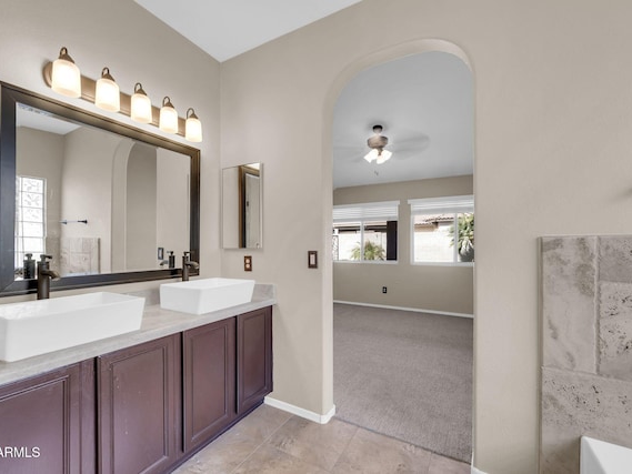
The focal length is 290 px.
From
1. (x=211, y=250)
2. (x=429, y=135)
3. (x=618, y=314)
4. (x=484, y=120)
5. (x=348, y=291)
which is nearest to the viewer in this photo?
(x=618, y=314)

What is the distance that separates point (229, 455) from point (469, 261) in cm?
478

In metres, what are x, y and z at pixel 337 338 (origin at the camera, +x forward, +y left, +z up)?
(3.95, -0.29, -1.39)

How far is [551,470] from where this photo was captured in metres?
1.32

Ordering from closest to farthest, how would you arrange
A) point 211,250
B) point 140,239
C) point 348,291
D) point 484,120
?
1. point 484,120
2. point 140,239
3. point 211,250
4. point 348,291

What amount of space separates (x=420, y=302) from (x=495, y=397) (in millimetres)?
4068

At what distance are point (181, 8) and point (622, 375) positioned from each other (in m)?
3.08

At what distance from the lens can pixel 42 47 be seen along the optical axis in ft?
4.72

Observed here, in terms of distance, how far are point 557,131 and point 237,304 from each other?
6.55 feet

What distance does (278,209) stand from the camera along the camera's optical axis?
215 centimetres

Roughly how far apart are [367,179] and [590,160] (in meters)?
4.27

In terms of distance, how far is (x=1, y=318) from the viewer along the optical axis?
1.01 metres

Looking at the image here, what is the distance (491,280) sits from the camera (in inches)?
58.1

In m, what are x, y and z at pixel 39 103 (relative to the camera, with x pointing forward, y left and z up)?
(1.43, 1.38, 0.66)

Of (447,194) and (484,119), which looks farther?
(447,194)

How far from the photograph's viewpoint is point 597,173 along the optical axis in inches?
49.9

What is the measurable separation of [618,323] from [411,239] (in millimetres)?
4317

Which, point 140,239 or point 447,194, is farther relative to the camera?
point 447,194

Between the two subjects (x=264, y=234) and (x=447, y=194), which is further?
(x=447, y=194)

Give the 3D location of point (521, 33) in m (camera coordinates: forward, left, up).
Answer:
(1.41, -1.01, 0.99)

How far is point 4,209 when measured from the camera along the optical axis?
1.31 m

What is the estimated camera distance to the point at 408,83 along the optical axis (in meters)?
2.42

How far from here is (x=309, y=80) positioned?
203 centimetres
